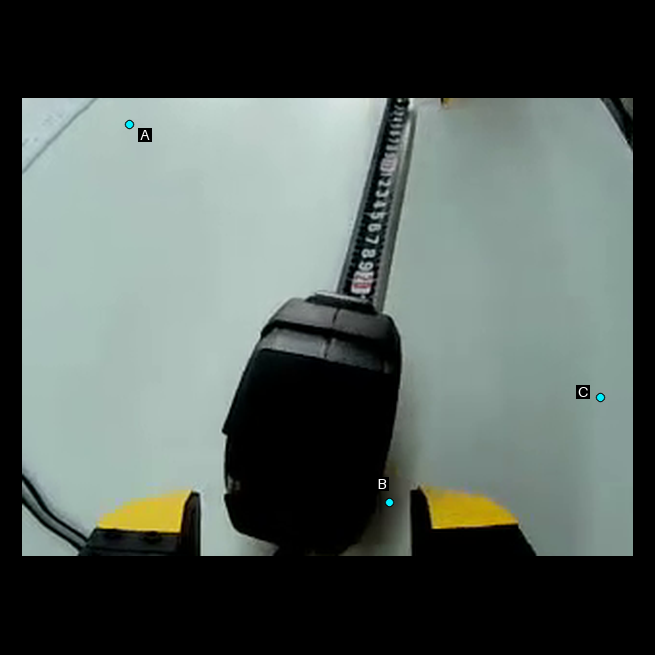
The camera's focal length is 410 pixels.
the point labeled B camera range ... 0.167 m
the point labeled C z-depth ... 0.188 m
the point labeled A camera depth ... 0.308 m
